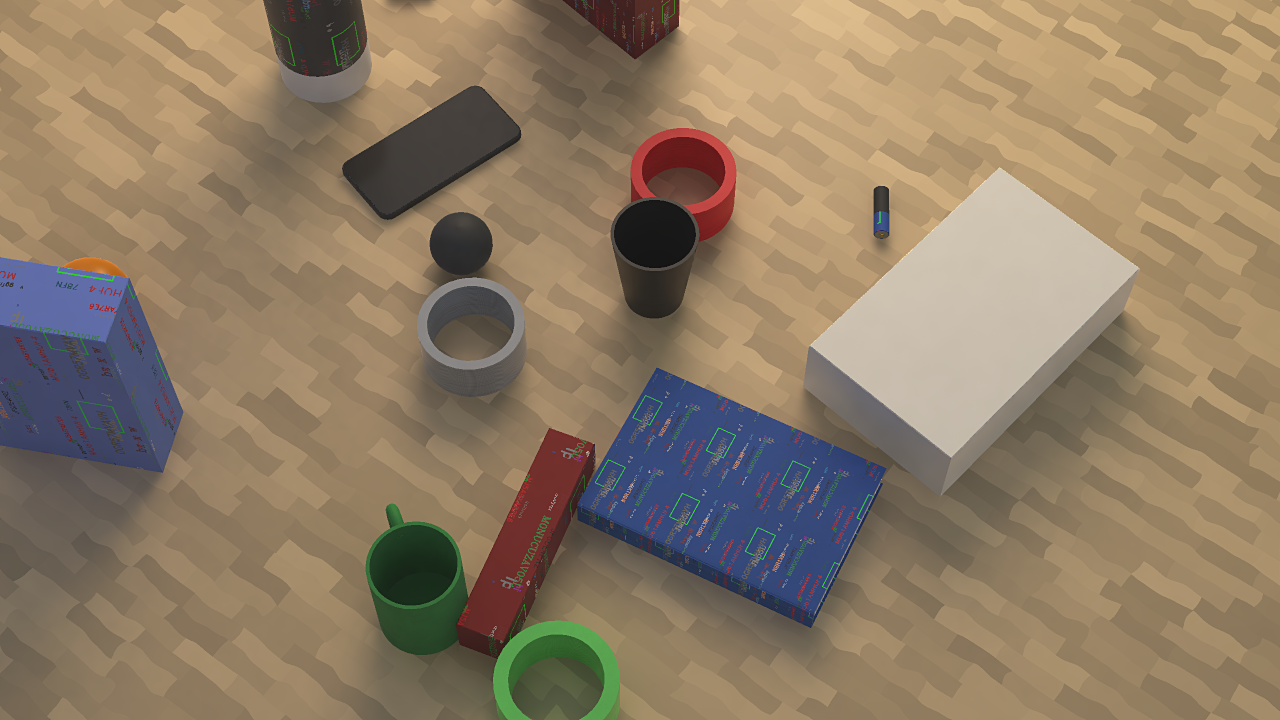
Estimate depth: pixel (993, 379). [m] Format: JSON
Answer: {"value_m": 1.70}
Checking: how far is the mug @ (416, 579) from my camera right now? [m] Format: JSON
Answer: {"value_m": 1.68}
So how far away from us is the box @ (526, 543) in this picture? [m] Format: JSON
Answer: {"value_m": 1.65}
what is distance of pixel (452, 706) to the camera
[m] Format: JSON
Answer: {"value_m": 1.63}
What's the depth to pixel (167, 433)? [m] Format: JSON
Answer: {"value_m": 1.73}
